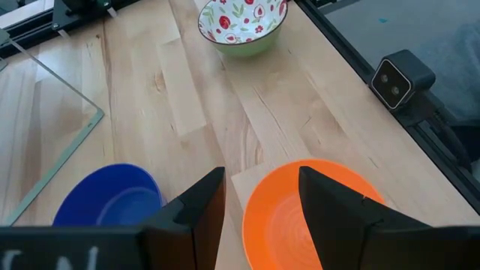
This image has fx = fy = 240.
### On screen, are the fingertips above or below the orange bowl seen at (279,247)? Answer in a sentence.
In the picture, the fingertips are above the orange bowl seen at (279,247).

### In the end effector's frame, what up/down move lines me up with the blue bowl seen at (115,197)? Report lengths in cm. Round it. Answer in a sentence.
The TCP, moving up or down in the gripper frame to center on the blue bowl seen at (115,197), needs to go 11cm down.

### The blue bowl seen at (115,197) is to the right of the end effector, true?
no

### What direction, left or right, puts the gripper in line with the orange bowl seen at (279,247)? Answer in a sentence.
From the hand's current position, the orange bowl seen at (279,247) is to the right.

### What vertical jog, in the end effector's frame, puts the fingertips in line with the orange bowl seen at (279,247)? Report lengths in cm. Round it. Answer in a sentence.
The up/down move of the end effector in its own frame that lines it up with the orange bowl seen at (279,247) is 12cm down.

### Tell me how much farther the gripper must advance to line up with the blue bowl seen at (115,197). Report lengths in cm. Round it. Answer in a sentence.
The forward distance from the fingertips along the gripper's axis to the blue bowl seen at (115,197) is 15cm.

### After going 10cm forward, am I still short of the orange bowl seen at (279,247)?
no

